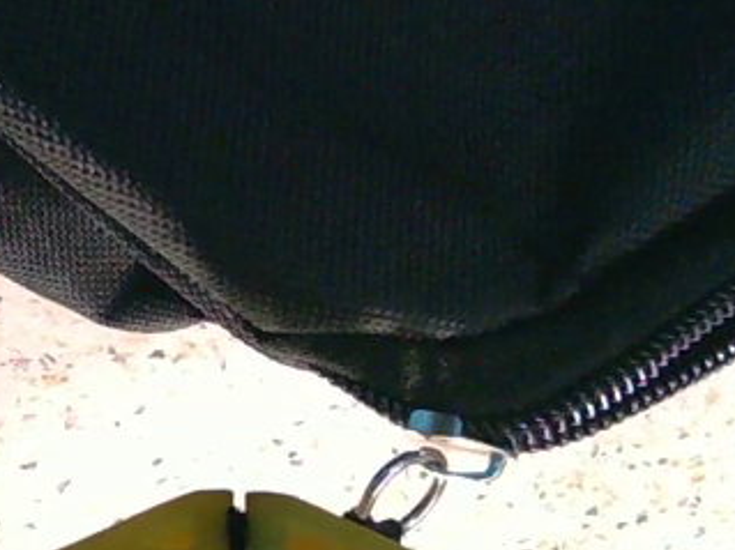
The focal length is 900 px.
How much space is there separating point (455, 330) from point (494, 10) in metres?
0.044

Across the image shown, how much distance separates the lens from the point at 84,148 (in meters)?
0.095

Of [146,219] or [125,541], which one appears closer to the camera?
[125,541]

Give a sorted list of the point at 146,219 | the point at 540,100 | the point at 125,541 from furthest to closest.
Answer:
the point at 540,100
the point at 146,219
the point at 125,541

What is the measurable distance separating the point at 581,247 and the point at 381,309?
29mm

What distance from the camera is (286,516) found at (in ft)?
0.281

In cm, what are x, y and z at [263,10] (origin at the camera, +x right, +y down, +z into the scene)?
(-1.3, -3.3, 10.9)

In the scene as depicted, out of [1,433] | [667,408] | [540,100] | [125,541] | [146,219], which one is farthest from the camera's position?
[667,408]

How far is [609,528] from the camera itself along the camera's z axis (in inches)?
8.07

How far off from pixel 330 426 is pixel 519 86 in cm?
8.0

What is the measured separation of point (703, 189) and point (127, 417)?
10.1 centimetres

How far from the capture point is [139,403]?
0.161m

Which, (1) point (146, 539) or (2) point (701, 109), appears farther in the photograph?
(2) point (701, 109)

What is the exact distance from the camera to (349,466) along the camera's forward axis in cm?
17.9

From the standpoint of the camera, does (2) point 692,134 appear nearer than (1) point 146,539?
No

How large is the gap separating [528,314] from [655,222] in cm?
2.1

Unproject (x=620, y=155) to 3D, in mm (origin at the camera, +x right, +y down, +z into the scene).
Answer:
(32, -16, 122)

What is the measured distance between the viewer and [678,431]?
203mm

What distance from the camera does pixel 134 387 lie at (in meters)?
0.159

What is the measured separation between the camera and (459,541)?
193 millimetres

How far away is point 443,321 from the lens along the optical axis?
4.36 inches

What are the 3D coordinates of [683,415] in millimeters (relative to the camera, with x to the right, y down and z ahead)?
(65, 29, 202)

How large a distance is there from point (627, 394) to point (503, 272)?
0.066ft
